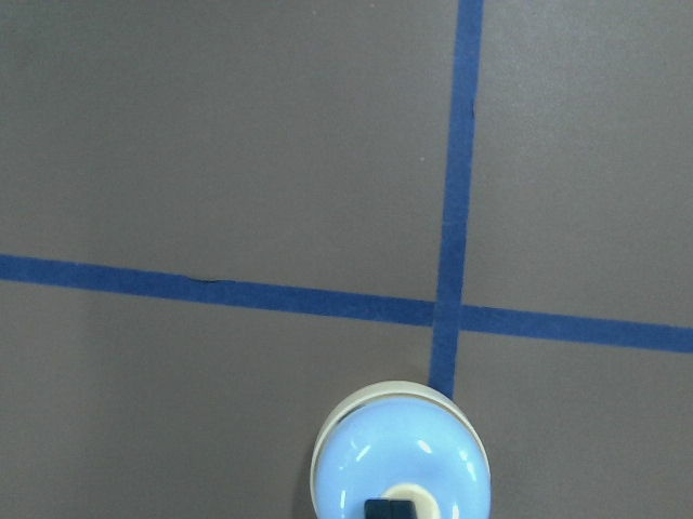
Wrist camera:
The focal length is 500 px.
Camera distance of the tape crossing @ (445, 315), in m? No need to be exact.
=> About 0.19 m
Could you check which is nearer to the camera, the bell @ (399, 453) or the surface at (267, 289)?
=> The bell @ (399, 453)
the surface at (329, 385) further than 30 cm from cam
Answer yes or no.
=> No
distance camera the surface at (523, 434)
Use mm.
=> About 192 mm
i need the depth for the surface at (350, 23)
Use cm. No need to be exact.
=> About 20 cm
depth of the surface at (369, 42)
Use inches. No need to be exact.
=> About 8 in
